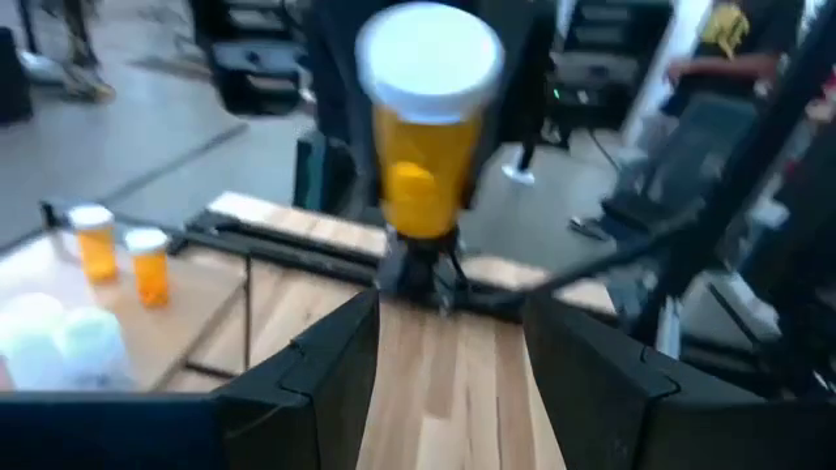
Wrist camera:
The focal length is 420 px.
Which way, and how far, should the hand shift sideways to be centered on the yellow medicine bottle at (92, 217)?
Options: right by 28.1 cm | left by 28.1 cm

left by 28.1 cm

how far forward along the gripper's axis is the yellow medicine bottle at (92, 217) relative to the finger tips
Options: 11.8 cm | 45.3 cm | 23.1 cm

23.1 cm

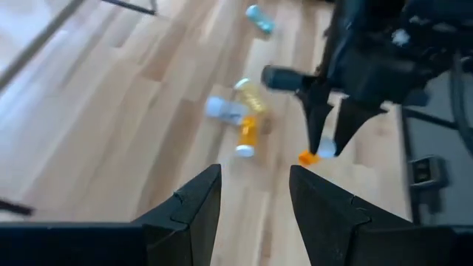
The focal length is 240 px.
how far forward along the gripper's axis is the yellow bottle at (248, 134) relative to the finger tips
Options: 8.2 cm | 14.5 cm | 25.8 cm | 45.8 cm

25.8 cm

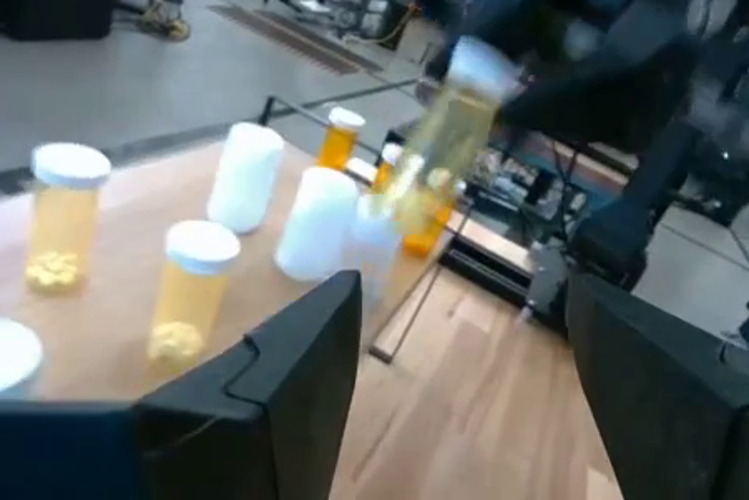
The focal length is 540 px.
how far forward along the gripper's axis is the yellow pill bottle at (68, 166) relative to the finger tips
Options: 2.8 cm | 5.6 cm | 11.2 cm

11.2 cm

